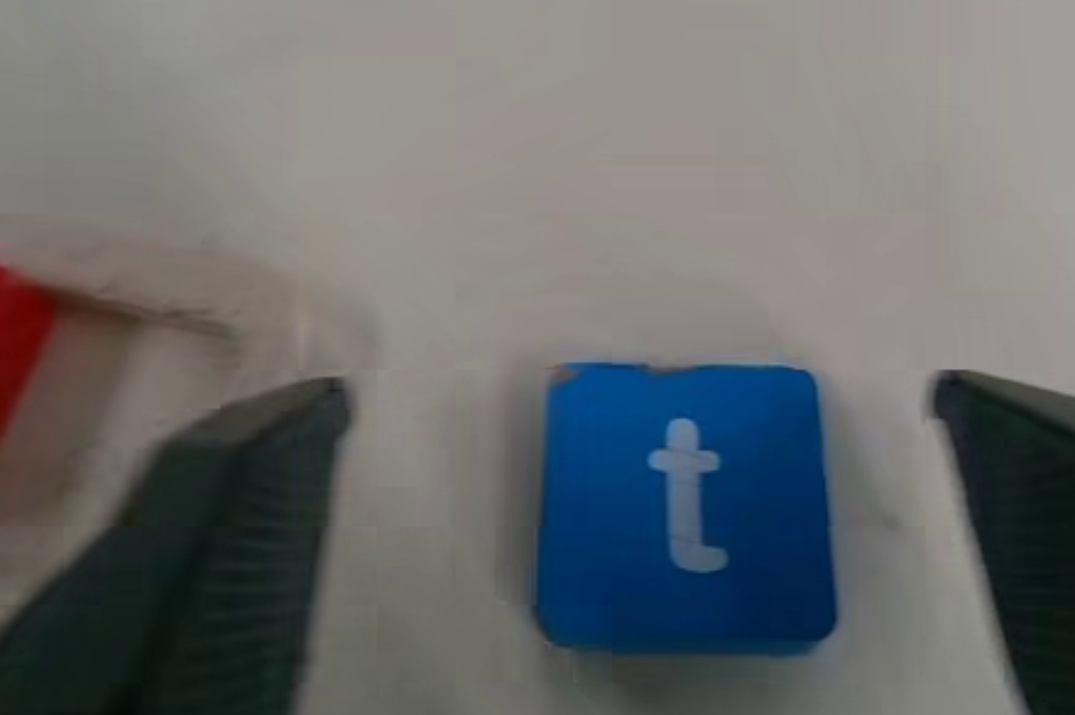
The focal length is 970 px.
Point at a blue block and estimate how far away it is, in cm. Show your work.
Location: (686, 503)
Endpoints: (544, 508), (826, 508)
Size in the image = 826 − 544 = 282 px
True size ≈ 3.0 cm
Depth = focal length × true size / size in the image = 970 × 3.0 / 282 = 10.3 cm
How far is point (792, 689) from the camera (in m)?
0.102
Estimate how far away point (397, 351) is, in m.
0.123
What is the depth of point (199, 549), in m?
0.065
